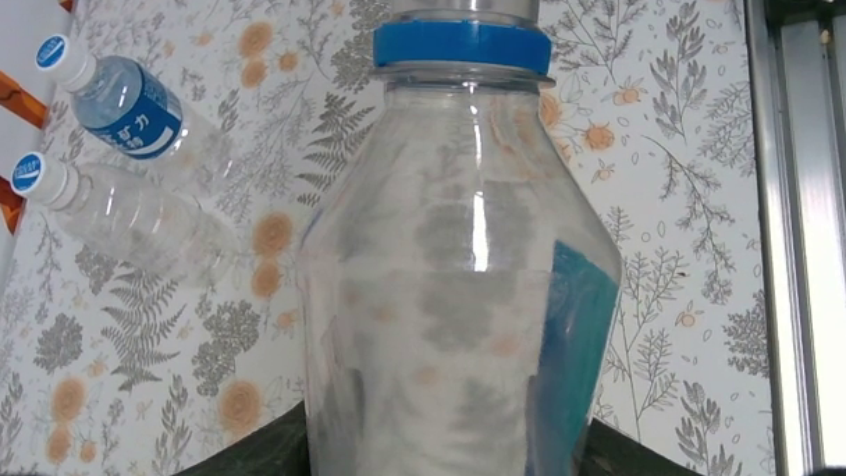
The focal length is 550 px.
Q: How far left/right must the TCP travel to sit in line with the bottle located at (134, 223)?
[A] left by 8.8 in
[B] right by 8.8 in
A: A
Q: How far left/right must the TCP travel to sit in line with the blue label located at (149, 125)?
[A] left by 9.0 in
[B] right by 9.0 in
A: A
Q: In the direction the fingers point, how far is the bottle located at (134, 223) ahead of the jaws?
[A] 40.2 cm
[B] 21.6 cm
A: B
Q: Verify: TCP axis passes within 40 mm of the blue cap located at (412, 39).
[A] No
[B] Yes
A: A
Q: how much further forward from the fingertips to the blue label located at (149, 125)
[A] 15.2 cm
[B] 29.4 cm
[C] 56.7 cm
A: B
